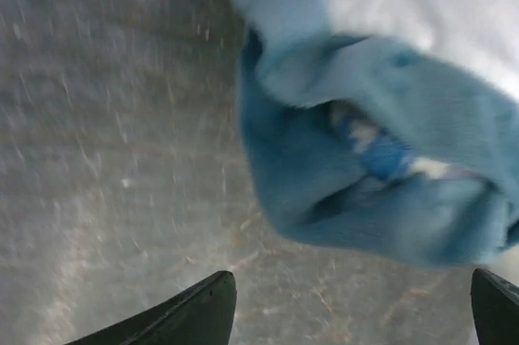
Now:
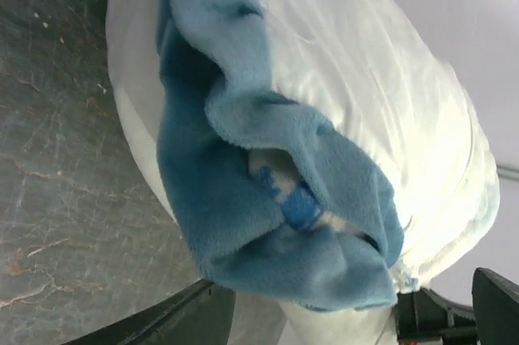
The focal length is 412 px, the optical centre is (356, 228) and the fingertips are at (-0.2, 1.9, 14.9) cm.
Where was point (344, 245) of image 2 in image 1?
[446, 192]
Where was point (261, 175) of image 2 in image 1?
[340, 126]
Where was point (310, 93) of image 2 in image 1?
[385, 20]
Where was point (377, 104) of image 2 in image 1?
[486, 5]
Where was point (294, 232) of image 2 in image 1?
[382, 184]
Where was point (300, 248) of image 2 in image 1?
[385, 200]
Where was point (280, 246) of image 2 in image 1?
[363, 199]
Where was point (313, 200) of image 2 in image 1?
[399, 145]
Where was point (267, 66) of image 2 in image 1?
[320, 7]
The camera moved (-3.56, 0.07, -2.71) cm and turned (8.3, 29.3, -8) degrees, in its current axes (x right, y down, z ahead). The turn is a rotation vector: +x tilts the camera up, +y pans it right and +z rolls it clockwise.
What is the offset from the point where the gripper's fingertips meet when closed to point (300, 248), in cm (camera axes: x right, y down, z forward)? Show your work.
Match in image 1: (385, 200)
Lens distortion: small
Without the rotation = (385, 200) rotated by (-8.3, -29.3, 8) degrees = (161, 250)
Shift in x = 161 − 300 = -139 px
Pixels from centre = 161 − 356 = -195 px
Depth = (focal length × move right − pixels from centre × move ahead) ÷ shift = (412 × (-3.56) − (-195) × (-2.71)) ÷ (-139) = (-1466.72 − 528.45) ÷ (-139) = -1995.17 ÷ (-139) = 14.4 cm
Right of the camera = (x − centre x) × depth ÷ focal length = (300 − 356) × 14.4 ÷ 412 = -2.0 cm
Down from the camera = (y − centre y) × depth ÷ focal length = (248 − 228) × 14.4 ÷ 412 = 0.7 cm
Offset = (right, down, depth) − fingertips = (-2.0, 0.7, 14.4) − (-0.2, 1.9, 14.9) = (-1.8, -1.2, -0.5) cm
If I closed now, would that point be between the fingertips? maybe
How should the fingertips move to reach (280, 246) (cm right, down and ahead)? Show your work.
Match in image 1: (363, 199)
Lens distortion: small
Without the rotation = (363, 199) rotated by (-8.3, -29.3, 8) degrees = (135, 245)
Shift in x = 135 − 280 = -145 px
Pixels from centre = 135 − 356 = -221 px
Depth = (focal length × move right − pixels from centre × move ahead) ÷ shift = (412 × (-3.56) − (-221) × (-2.71)) ÷ (-145) = (-1466.72 − 598.91) ÷ (-145) = -2065.63 ÷ (-145) = 14.2 cm
Right of the camera = (x − centre x) × depth ÷ focal length = (280 − 356) × 14.2 ÷ 412 = -2.6 cm
Down from the camera = (y − centre y) × depth ÷ focal length = (246 − 228) × 14.2 ÷ 412 = 0.6 cm
Offset = (right, down, depth) − fingertips = (-2.6, 0.6, 14.2) − (-0.2, 1.9, 14.9) = (-2.4, -1.3, -0.7) cm
If I closed now, would that point be between the fingertips? maybe
